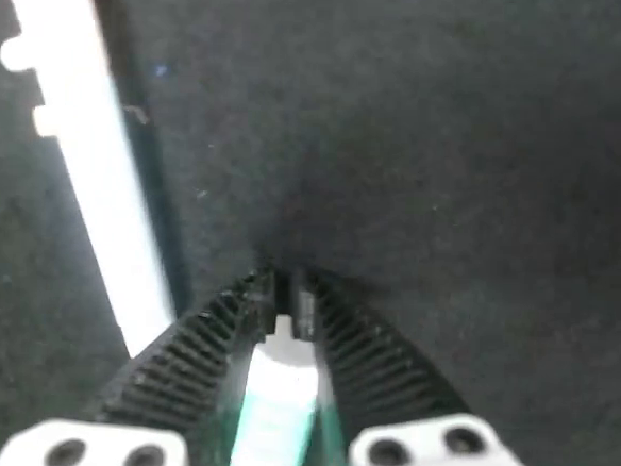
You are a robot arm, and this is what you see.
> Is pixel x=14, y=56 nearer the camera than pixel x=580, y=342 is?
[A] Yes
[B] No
A
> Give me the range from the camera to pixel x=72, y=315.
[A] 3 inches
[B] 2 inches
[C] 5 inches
C
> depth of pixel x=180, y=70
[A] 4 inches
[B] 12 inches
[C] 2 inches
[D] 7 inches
A
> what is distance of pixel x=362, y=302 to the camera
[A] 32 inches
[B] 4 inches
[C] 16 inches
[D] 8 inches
B
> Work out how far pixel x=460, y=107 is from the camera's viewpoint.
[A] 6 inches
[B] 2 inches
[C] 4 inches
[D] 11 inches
C
